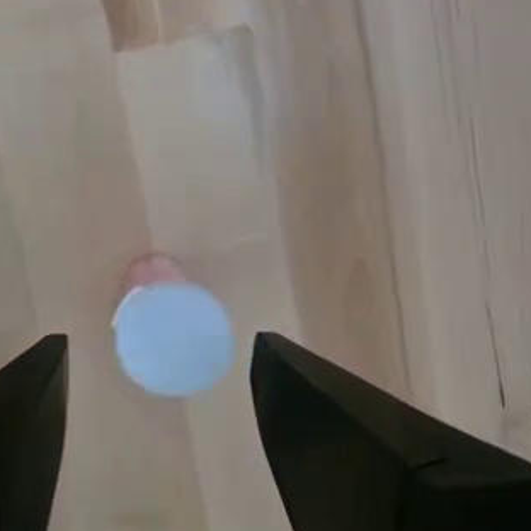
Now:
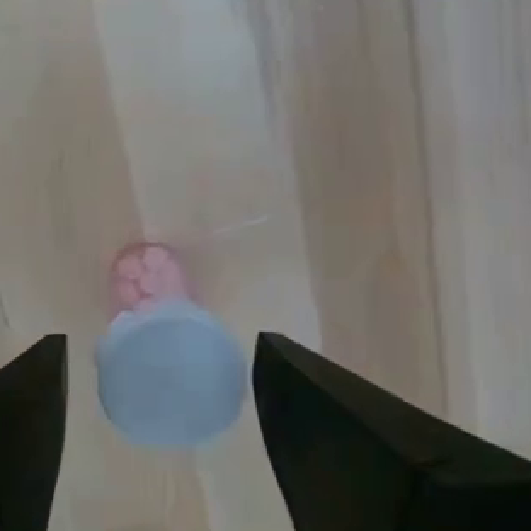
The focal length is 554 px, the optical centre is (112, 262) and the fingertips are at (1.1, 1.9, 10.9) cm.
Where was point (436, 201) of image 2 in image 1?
[397, 228]
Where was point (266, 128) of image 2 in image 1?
[255, 164]
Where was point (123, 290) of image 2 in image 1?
[133, 289]
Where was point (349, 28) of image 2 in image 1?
[323, 90]
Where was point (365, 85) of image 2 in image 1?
[336, 135]
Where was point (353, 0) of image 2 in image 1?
[326, 68]
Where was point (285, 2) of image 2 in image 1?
[271, 68]
